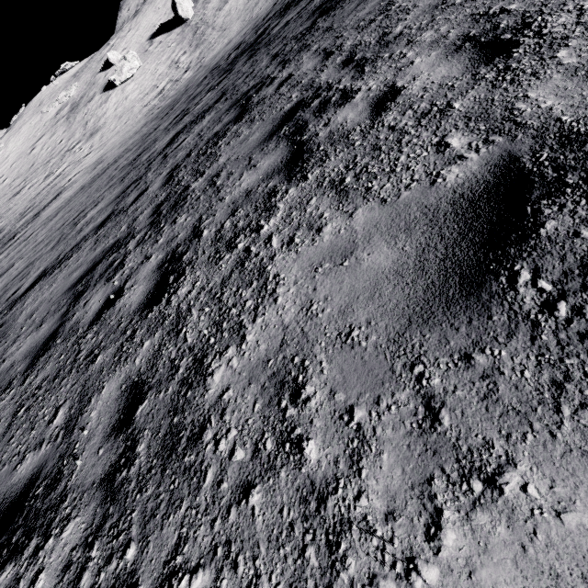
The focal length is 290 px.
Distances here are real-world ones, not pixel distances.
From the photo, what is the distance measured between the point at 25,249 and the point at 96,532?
13993mm

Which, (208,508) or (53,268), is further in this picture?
(53,268)

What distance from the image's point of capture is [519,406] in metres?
1.11

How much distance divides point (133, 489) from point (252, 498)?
34.7 inches

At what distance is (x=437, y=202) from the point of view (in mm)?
1955

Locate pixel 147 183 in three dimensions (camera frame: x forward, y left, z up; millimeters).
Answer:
(7301, 3639, 2749)

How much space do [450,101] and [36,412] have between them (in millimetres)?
4953

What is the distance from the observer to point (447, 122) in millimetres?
2447

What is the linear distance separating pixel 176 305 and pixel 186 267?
57 cm

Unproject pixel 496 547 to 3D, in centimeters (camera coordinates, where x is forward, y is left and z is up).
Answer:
(93, -64, -80)

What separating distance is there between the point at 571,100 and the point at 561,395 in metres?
2.01

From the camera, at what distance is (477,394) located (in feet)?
3.94

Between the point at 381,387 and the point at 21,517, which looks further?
the point at 21,517

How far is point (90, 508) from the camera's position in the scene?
1.85 m

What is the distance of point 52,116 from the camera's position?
116 feet

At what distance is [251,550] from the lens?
127cm

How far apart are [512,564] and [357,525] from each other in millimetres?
488

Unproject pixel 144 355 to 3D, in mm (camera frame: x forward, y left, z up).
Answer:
(2604, 1322, -541)

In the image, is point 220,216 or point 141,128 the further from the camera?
point 141,128

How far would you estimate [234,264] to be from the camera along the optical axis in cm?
278

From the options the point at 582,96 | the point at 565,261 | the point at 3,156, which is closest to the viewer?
the point at 565,261

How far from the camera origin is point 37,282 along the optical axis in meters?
6.76

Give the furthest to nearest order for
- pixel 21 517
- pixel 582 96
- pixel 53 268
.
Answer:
pixel 53 268, pixel 21 517, pixel 582 96
